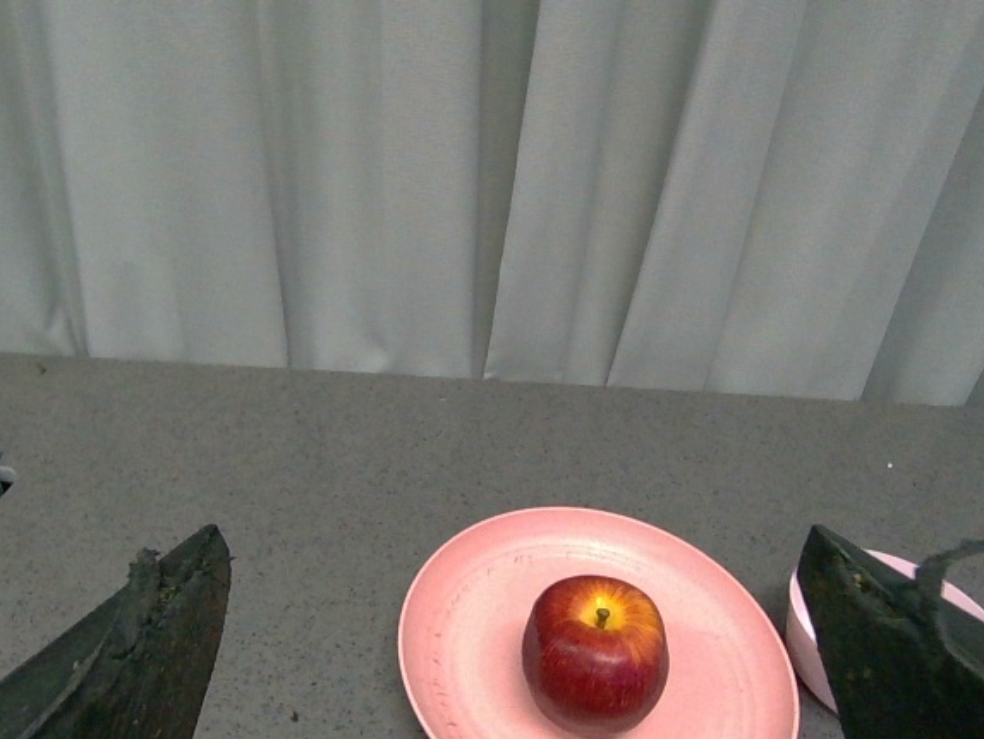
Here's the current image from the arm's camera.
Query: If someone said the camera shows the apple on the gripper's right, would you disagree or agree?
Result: agree
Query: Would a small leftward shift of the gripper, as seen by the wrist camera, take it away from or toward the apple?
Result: away from
